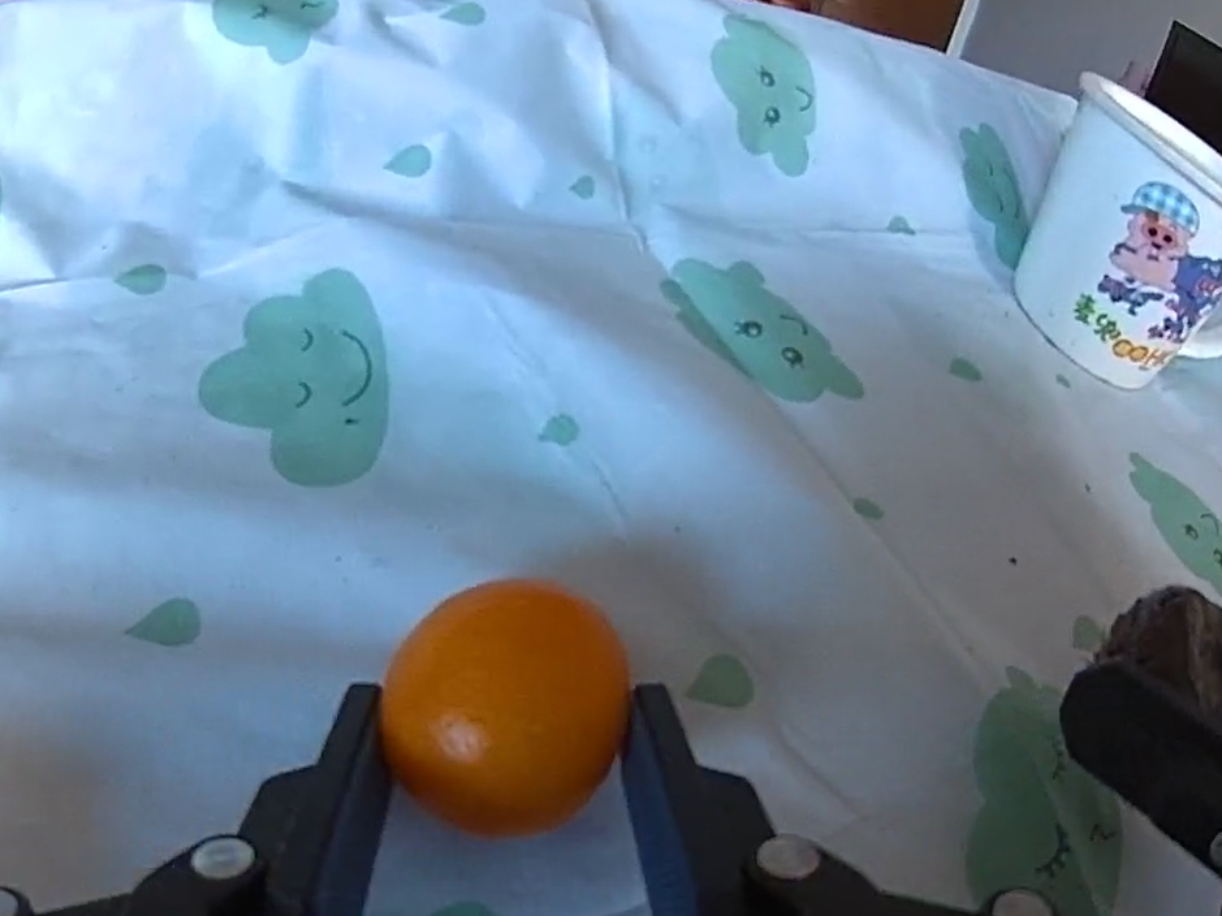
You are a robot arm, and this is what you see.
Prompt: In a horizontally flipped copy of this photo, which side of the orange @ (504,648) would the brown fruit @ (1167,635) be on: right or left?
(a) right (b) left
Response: b

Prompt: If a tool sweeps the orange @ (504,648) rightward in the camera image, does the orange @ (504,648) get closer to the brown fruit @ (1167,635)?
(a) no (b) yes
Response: b

